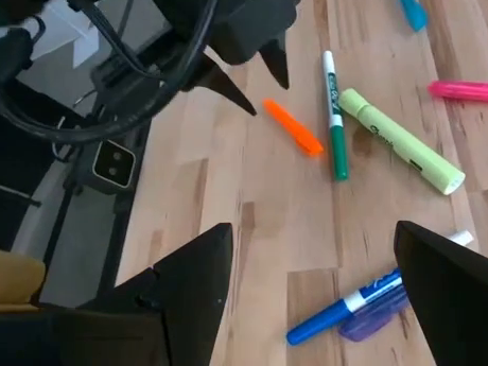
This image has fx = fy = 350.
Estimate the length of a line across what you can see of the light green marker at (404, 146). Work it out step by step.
Actual size ≈ 11.9 cm
Edge pixels: (339, 96), (458, 187)
Apparent size = √((458 − 339)² + (187 − 96)²) = 150 px
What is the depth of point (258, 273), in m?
0.273
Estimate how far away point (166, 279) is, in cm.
6.9
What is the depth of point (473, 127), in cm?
24.8
